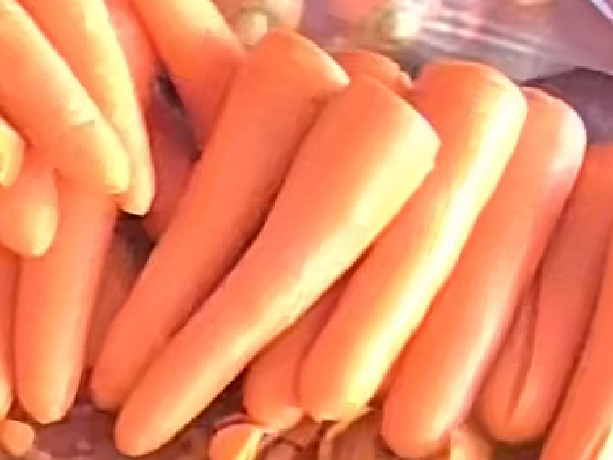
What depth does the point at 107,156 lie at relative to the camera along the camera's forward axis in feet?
1.657

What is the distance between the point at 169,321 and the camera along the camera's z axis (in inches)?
21.12

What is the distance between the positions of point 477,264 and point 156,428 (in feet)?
0.585

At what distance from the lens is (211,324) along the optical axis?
1.732 feet

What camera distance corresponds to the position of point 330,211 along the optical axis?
523 millimetres

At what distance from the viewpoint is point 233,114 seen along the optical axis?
560 mm

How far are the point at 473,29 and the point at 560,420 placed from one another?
0.265m

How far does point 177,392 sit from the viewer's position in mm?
521

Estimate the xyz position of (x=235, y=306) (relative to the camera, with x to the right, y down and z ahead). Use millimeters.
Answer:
(-34, 36, 525)

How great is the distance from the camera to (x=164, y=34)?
57.1cm

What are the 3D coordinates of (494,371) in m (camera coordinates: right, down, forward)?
(0.093, 0.071, 0.555)

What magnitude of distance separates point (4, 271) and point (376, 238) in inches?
7.17

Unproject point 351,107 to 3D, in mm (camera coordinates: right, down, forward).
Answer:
(21, -57, 536)

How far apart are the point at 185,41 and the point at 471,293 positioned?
7.54 inches

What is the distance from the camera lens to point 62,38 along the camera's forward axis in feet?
1.744

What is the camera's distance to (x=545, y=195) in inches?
23.38
